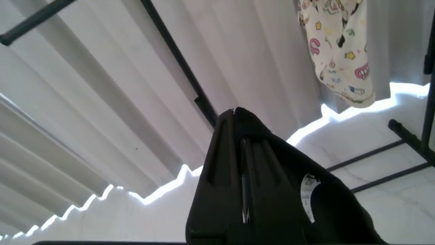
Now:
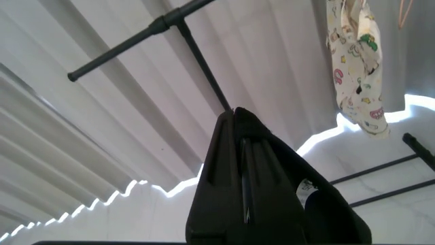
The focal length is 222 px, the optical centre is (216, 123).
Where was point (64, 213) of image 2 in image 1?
[33, 226]
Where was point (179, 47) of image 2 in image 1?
[148, 29]
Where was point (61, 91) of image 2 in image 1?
[19, 80]
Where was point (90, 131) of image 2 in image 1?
[55, 127]
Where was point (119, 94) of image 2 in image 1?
[85, 83]
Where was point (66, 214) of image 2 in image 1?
[35, 227]
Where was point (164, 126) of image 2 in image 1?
[138, 119]
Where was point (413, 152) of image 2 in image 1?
[399, 138]
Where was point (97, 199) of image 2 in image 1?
[72, 206]
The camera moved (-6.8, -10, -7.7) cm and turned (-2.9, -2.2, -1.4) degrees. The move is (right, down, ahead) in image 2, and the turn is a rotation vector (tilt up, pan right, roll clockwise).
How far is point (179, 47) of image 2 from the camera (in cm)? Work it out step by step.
In image 1: (148, 29)
Lens distortion: small
Without the rotation = (148, 29) rotated by (2.9, 2.2, 1.4) degrees = (158, 15)
Shift in y = 15 - 47 = -32 px
Pixels from centre = 15 - 123 = -108 px
Depth = (focal length * move down - pixels from centre * move ahead) / shift = (222 * (-10) - (-108) * (-7.7)) / (-32) = (-2220 - 831.6) / (-32) = -3051.6 / (-32) = 95.4 cm
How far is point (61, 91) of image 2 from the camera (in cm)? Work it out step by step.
In image 1: (19, 80)
Lens distortion: small
Without the rotation = (19, 80) rotated by (2.9, 2.2, 1.4) degrees = (33, 65)
Shift in x = 33 - 61 = -28 px
Pixels from centre = 33 - 216 = -183 px
Depth = (focal length * move right - pixels from centre * move ahead) / shift = (222 * (-6.8) - (-183) * (-7.7)) / (-28) = (-1509.6 - 1409.1) / (-28) = -2918.7 / (-28) = 104.2 cm
